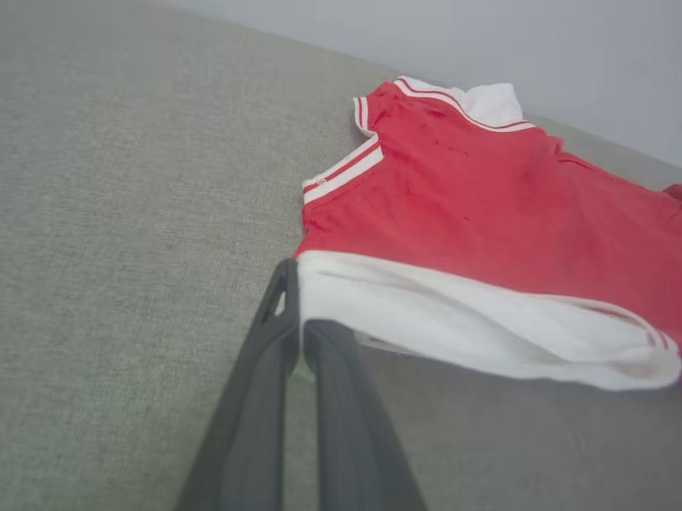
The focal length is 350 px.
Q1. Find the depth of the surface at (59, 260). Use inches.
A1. 6.5 in

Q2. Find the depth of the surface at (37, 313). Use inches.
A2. 5.9 in

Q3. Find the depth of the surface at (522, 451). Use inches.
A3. 7.9 in

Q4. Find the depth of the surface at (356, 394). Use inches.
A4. 2.6 in

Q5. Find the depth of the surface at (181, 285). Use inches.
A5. 7.0 in

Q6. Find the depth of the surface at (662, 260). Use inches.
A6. 12.4 in

